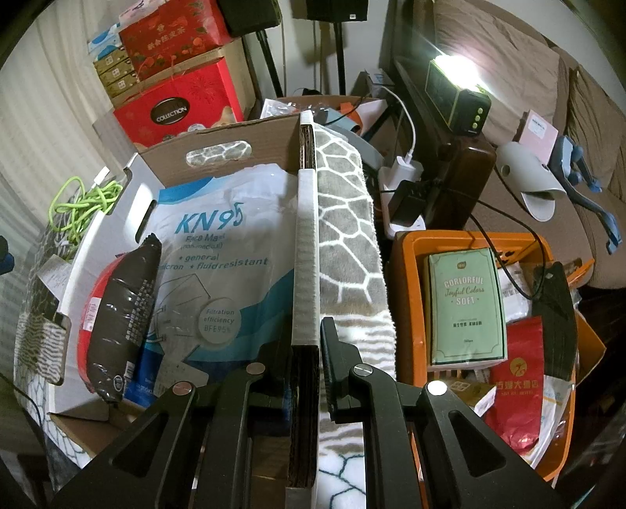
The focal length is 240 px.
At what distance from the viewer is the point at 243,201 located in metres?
0.186

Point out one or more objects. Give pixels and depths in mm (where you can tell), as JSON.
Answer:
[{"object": "green booklet", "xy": [464, 305], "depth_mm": 204}, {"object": "orange basket", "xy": [407, 251], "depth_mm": 248}, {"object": "power strip", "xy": [393, 226]}, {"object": "cardboard box", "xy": [235, 137], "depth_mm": 189}, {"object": "lamp", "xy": [458, 98], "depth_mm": 232}]

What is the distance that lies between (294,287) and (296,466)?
0.071 metres

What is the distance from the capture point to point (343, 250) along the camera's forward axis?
0.179 m

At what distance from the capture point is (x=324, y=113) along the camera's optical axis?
0.536m

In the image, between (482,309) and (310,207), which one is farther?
(482,309)

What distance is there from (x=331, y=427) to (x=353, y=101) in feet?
2.394

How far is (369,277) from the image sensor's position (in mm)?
172

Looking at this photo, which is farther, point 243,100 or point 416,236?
point 243,100

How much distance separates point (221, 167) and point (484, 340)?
30.6 centimetres

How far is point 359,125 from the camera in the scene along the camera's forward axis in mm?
531

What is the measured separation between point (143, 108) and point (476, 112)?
0.721 m

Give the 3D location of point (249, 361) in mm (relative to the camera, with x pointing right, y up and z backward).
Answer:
(-31, -54, -118)

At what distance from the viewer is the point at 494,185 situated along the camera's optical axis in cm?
43.7

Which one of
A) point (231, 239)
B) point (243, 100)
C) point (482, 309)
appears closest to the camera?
point (231, 239)

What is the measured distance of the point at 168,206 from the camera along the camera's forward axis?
21.3 cm

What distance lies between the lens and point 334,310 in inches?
6.10

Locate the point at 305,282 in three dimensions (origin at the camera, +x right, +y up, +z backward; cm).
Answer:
(-0.1, -0.9, -9.6)
